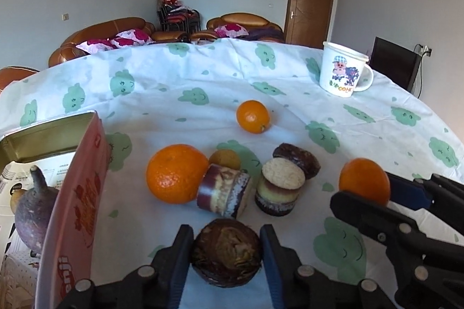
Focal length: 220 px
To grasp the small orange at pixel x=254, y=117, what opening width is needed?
~3.5cm.
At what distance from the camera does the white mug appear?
~32.5cm.
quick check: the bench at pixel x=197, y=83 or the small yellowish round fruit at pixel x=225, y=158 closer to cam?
The small yellowish round fruit.
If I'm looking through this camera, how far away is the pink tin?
~12.5cm.
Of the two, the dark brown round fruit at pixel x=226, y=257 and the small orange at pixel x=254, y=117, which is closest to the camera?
The dark brown round fruit.
